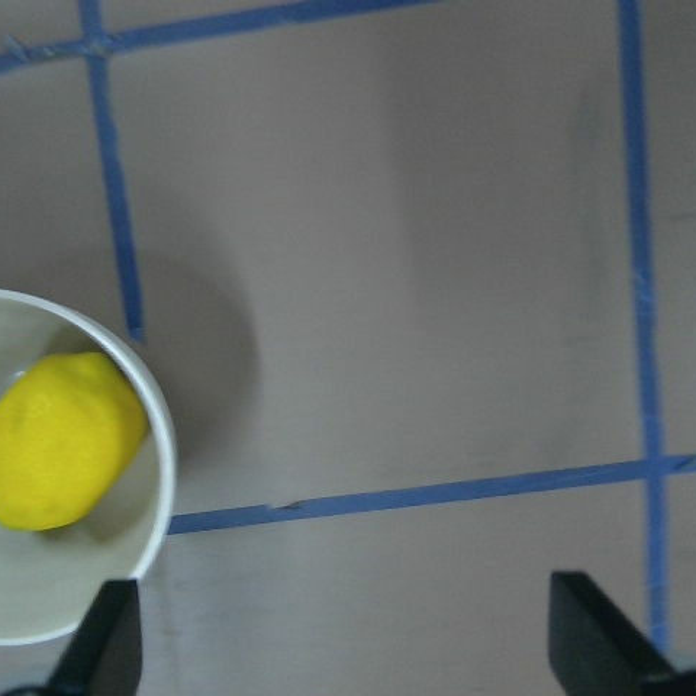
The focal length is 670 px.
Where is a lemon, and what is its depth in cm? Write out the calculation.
Location: (63, 434)
Edge pixels: (2, 395), (108, 488)
Span in the image = sqrt((108 - 2)^2 + (488 - 395)^2) = 141 px
Actual span: about 6.4 cm
Depth = focal length * actual span / span in the image = 670 * 6.4 / 141 = 30.4 cm
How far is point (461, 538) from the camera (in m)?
0.343
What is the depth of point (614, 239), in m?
0.317
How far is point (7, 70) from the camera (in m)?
0.318
